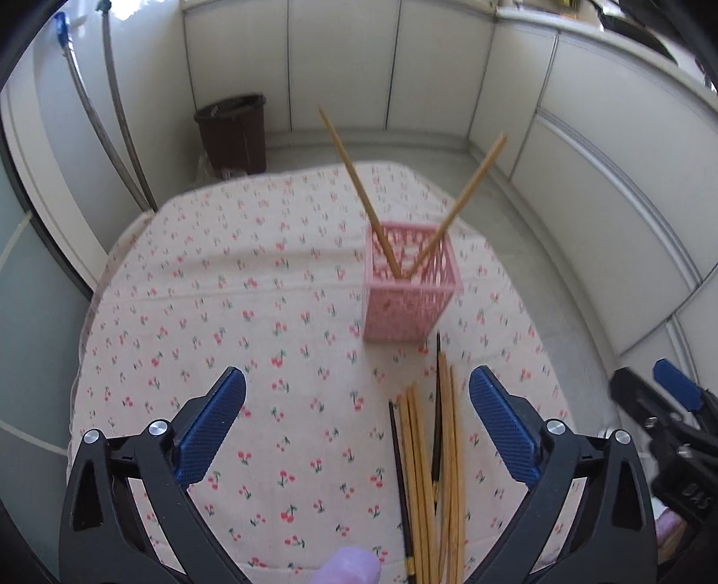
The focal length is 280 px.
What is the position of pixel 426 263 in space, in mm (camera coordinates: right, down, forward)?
(63, -28, 250)

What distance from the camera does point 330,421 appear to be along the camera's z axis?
0.223 meters

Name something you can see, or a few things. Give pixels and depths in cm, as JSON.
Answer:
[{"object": "pink openwork holder", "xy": [411, 292], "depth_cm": 19.8}, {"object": "brown waste bin", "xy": [234, 133], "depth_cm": 70.0}, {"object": "cherry-print tablecloth", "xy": [251, 315], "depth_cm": 28.1}]

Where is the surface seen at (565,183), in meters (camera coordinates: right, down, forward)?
(0.601, -0.321, 0.592)

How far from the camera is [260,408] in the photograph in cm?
22.4

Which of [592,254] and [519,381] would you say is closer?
[519,381]

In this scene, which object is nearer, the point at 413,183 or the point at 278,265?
the point at 278,265

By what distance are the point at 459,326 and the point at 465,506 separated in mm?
188

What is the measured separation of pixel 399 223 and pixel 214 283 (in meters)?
0.224

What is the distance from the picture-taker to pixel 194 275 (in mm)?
306

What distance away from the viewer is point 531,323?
0.967 feet

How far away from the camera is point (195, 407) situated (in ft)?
0.236

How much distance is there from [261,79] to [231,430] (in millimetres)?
1109

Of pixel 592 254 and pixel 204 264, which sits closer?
pixel 204 264

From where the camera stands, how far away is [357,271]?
32.4cm

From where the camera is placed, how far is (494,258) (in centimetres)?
35.9

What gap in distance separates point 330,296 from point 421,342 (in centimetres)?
10.9

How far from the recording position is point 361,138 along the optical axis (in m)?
1.063
